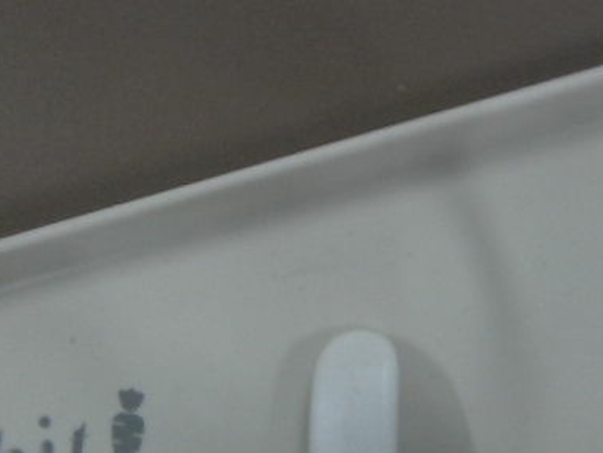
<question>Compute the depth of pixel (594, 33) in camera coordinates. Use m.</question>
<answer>0.148 metres</answer>
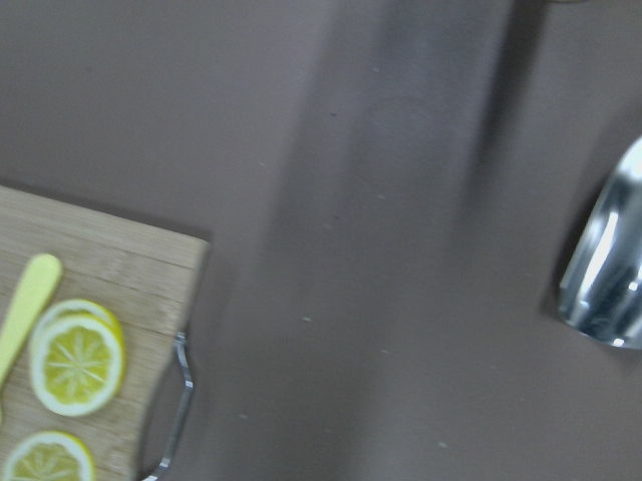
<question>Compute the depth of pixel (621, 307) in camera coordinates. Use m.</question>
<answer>0.280 metres</answer>
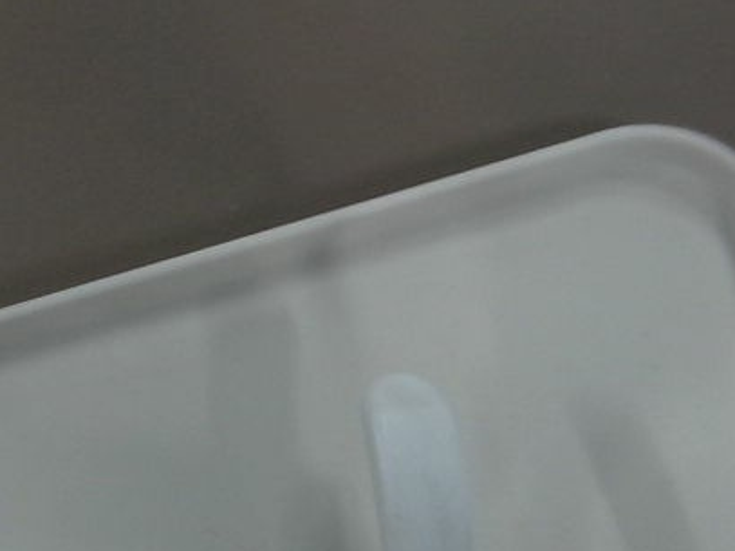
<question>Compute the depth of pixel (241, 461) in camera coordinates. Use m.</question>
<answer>0.198 metres</answer>
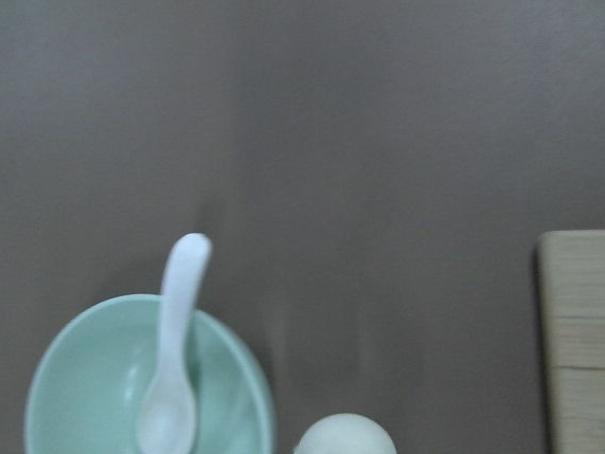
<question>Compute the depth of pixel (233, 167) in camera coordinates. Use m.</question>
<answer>0.304 metres</answer>
